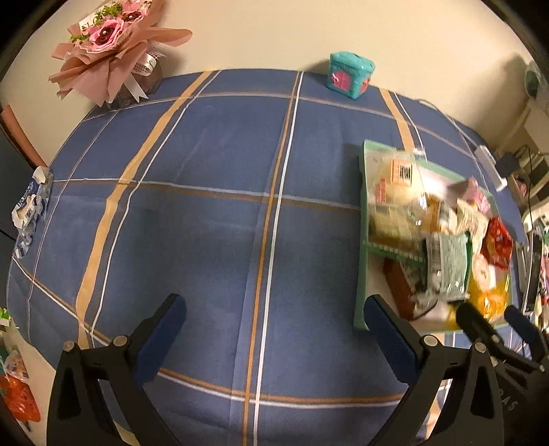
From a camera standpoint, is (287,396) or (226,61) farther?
(226,61)

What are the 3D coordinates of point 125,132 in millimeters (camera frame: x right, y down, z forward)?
(-291, -202, 303)

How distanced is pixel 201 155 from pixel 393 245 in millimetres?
259

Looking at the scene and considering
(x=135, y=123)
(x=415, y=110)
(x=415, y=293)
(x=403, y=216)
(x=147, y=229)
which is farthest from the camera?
(x=415, y=110)

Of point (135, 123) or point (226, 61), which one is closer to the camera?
point (135, 123)

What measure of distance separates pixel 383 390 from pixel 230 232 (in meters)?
0.235

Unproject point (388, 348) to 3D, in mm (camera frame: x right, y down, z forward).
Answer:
(52, 51, 75)

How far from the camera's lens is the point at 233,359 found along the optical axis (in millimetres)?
168

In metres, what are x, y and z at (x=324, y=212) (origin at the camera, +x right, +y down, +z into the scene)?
(0.057, -0.026, 0.230)

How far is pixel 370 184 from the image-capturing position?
0.218m

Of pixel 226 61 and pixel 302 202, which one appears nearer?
pixel 302 202

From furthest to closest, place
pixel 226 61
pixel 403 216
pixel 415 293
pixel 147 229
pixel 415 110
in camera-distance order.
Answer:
pixel 226 61, pixel 415 110, pixel 147 229, pixel 403 216, pixel 415 293

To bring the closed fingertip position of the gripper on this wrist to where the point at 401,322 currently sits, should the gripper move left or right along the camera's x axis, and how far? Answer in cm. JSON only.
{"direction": "right", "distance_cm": 5.7}

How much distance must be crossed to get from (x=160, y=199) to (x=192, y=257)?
94mm

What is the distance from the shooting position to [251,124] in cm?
29.1

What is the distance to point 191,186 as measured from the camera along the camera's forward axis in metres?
0.244

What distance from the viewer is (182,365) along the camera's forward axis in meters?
0.162

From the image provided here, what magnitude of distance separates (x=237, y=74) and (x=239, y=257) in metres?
0.426

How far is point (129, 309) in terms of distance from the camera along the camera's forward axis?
181 mm

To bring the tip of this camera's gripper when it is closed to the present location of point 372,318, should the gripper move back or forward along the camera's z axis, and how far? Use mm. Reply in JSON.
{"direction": "back", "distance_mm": 35}

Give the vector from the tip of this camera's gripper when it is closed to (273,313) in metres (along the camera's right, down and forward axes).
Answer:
(0.000, 0.038, 0.056)

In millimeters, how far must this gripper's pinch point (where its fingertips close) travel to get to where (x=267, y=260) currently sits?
78

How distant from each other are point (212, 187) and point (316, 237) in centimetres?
13.6

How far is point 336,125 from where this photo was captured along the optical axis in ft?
0.960

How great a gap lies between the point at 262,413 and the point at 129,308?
0.572 feet

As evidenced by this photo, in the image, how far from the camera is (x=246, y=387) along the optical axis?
0.512 ft

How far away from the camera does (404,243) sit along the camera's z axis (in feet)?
0.556
